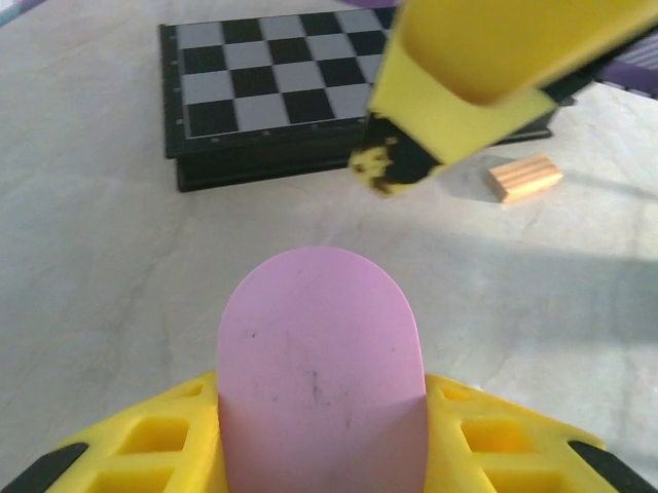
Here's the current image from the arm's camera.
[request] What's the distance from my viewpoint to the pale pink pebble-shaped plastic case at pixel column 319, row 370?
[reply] about 7.4 cm
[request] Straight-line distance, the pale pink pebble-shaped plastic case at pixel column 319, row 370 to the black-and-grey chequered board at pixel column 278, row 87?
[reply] about 32.0 cm
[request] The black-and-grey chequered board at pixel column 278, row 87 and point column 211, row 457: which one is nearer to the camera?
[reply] point column 211, row 457
